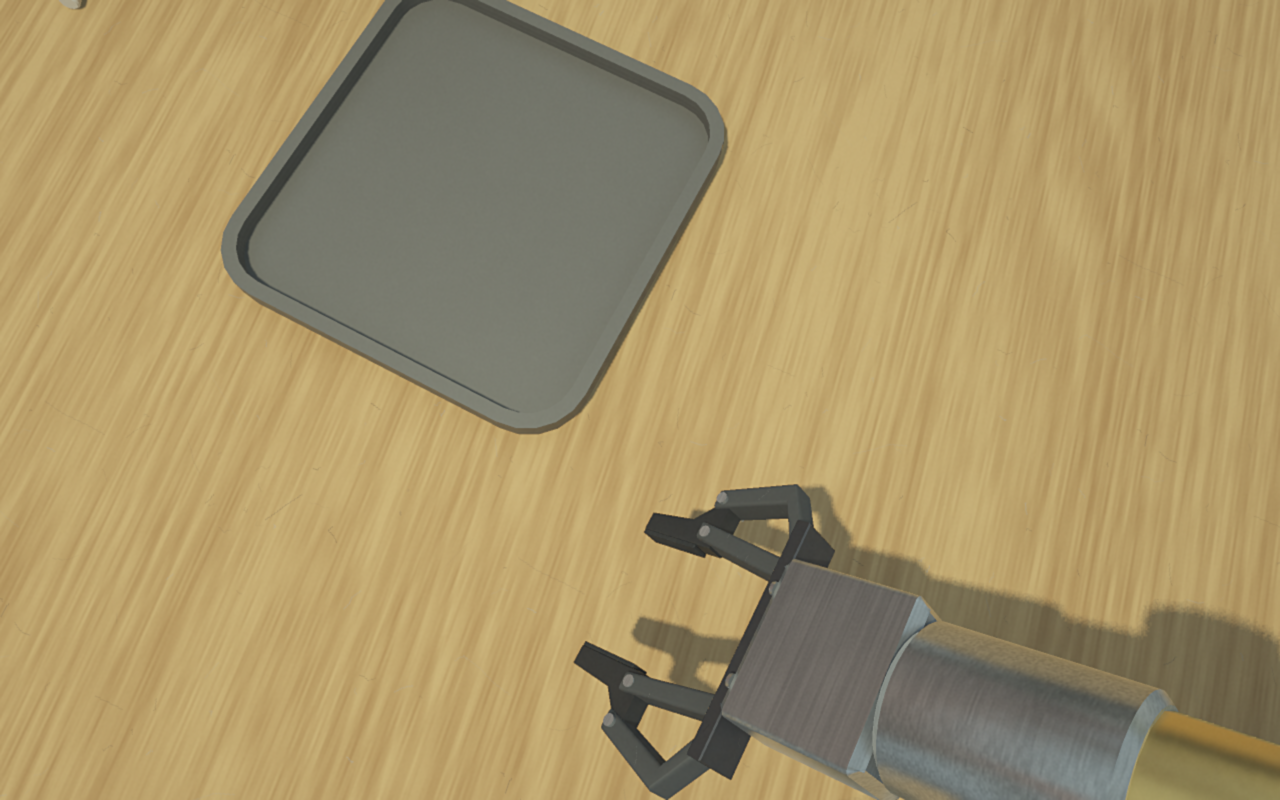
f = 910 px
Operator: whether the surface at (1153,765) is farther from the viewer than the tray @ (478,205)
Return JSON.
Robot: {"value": false}
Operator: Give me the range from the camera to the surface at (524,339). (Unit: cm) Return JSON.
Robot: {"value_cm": 47.9}
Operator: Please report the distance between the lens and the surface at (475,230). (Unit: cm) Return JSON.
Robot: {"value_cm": 49.5}
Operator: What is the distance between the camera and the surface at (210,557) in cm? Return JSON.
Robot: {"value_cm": 44.8}
